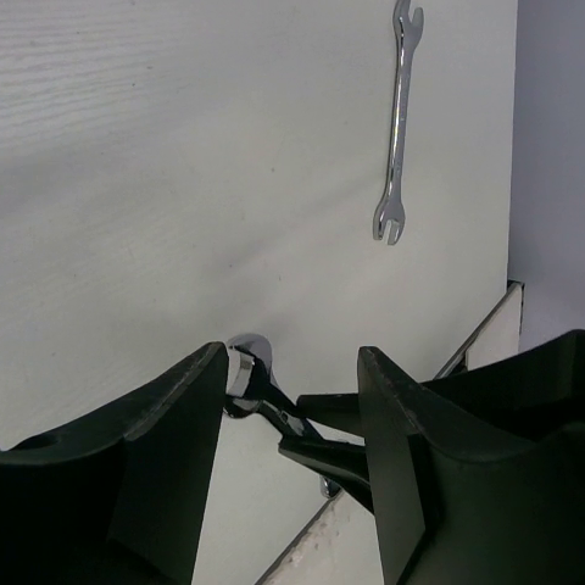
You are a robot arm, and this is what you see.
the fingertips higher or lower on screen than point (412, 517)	higher
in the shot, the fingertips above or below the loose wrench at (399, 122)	below
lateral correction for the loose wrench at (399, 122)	right
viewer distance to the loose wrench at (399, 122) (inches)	14
